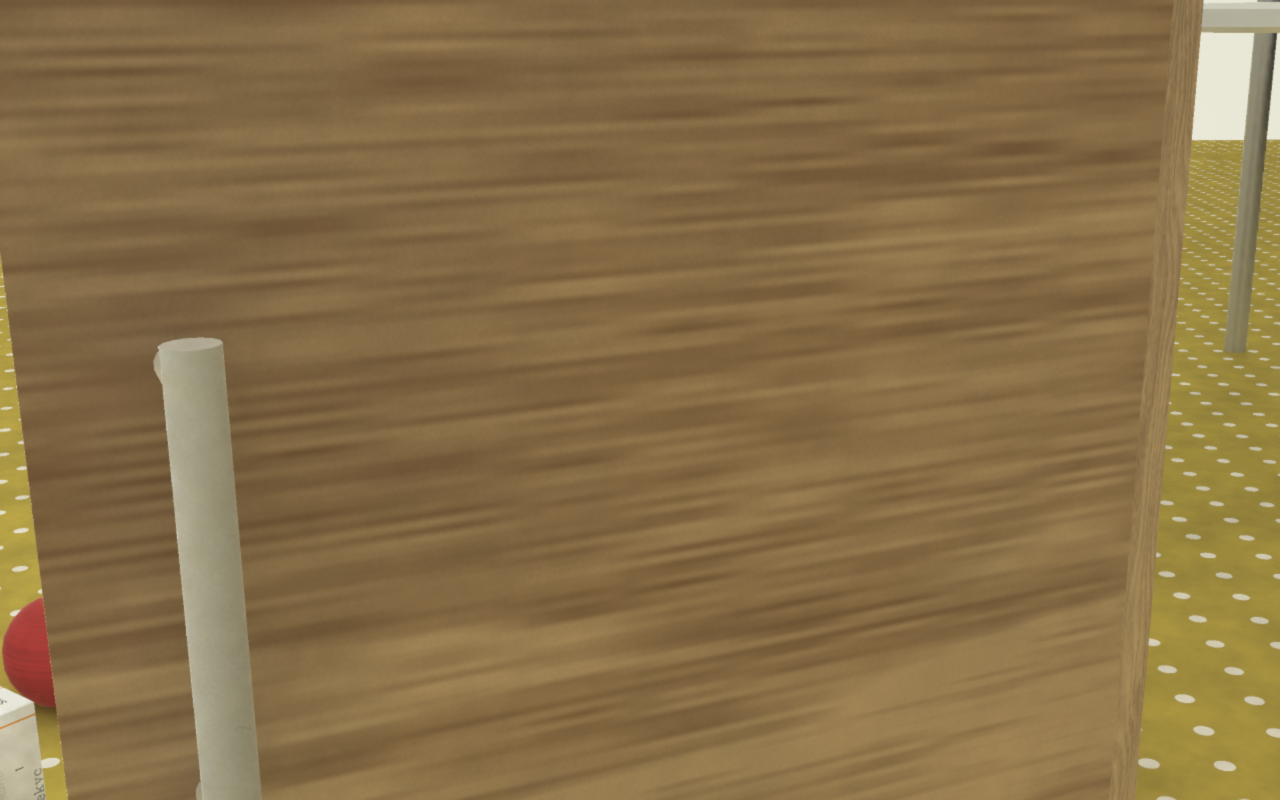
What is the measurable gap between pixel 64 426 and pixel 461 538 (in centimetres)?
8.6

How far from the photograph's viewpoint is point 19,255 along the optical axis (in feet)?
0.900

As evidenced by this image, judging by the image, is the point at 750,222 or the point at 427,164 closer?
the point at 427,164

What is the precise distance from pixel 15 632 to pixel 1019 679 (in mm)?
786

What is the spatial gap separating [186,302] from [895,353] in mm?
168

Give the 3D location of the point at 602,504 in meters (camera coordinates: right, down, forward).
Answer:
(-0.009, 0.024, 0.337)

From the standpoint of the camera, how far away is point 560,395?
0.327 meters

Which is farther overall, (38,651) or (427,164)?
(38,651)

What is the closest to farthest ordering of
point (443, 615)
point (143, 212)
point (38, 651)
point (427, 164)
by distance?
point (143, 212) → point (427, 164) → point (443, 615) → point (38, 651)

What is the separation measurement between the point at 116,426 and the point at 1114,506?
0.260 meters

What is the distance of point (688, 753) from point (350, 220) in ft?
0.514

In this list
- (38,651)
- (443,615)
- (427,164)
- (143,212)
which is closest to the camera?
(143,212)

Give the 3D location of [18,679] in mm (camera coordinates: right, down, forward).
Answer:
(-415, 187, 982)

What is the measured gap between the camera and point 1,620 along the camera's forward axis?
3.808ft

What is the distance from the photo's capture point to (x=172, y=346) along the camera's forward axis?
0.853 ft

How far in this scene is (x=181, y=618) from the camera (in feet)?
0.995

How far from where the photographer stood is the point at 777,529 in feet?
1.177

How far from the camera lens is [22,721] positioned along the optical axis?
86.2 cm

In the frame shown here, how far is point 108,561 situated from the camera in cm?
29.4

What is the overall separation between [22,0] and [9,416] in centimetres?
161.6

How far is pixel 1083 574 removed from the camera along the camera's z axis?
404mm

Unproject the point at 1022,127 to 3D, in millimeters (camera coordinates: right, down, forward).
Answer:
(94, -67, 361)
